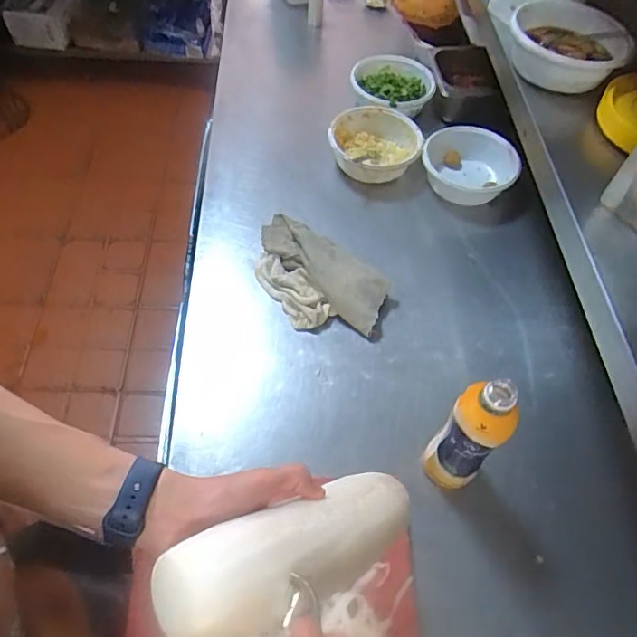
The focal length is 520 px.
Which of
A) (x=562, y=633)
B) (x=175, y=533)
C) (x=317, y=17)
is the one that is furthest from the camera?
(x=317, y=17)

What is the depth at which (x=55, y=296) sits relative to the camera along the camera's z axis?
1.687 m

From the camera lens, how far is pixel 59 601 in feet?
1.368

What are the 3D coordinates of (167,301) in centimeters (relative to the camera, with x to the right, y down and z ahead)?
(-51.6, -5.7, 178.1)

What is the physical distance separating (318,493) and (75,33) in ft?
8.382

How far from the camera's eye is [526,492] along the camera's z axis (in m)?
0.659

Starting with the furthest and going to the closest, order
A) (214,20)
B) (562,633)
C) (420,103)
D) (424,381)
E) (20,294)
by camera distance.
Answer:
(214,20) > (20,294) > (420,103) > (424,381) > (562,633)

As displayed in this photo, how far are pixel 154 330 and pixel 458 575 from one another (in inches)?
52.34

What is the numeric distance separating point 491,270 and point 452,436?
1.280 feet

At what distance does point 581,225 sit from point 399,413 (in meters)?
0.328

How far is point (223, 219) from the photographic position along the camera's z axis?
891 mm

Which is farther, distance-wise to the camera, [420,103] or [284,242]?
[420,103]

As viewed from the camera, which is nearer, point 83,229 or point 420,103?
point 420,103

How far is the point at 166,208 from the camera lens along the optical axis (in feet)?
6.557

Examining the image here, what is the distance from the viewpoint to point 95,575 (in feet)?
1.872

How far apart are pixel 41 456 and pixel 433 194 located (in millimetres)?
816

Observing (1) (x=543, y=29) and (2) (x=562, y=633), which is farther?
(1) (x=543, y=29)

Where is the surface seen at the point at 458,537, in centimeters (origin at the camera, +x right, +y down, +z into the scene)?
(16.9, 26.3, 62.7)

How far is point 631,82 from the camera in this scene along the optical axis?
26.70 inches

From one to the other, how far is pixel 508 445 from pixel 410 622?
0.253 meters

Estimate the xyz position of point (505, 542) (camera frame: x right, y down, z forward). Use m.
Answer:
(0.226, 0.271, 0.629)

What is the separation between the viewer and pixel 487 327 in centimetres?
80.1

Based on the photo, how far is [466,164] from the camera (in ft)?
3.322
